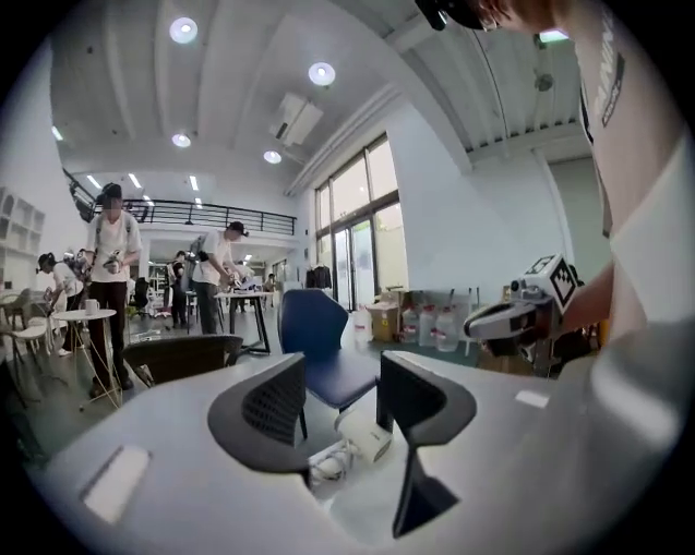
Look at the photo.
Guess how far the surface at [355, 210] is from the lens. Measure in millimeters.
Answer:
Around 4247 millimeters
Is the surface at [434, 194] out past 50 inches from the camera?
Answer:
Yes
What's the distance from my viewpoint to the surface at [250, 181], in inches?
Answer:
Around 207.3 inches
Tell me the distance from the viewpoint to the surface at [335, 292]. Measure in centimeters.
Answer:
Around 503.2 centimeters
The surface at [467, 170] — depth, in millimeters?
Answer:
Around 1889 millimeters
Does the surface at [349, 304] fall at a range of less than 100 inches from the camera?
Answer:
No
